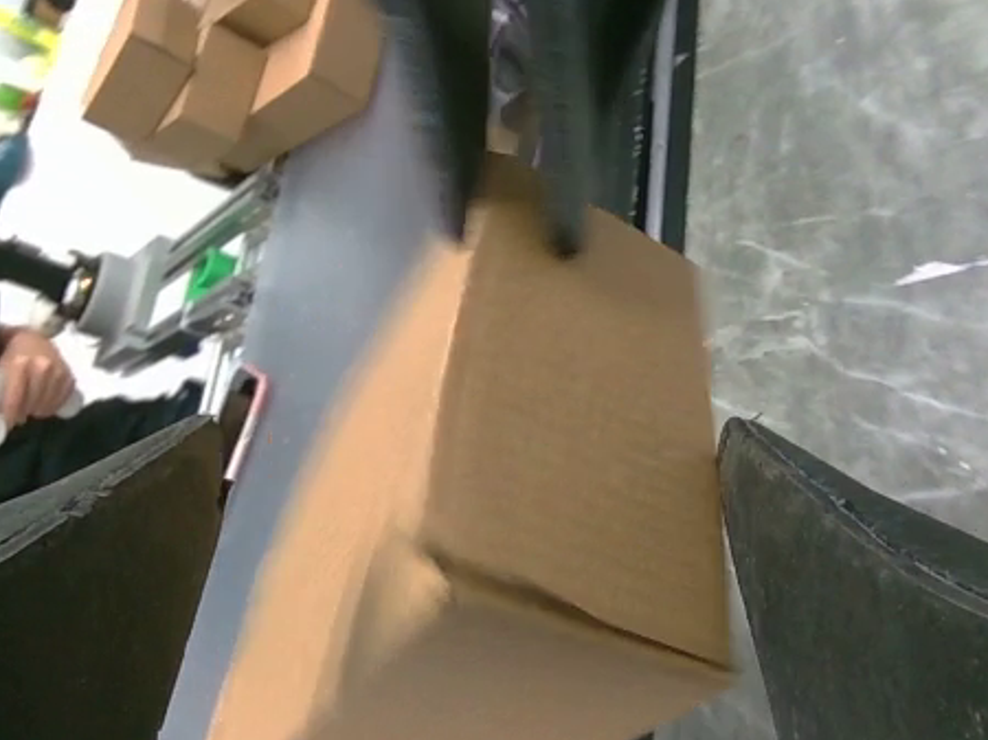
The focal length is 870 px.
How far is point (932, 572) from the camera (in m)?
0.083
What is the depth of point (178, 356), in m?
1.037
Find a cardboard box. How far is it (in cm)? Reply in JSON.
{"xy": [207, 117], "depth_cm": 77.2}
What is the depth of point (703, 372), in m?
0.157
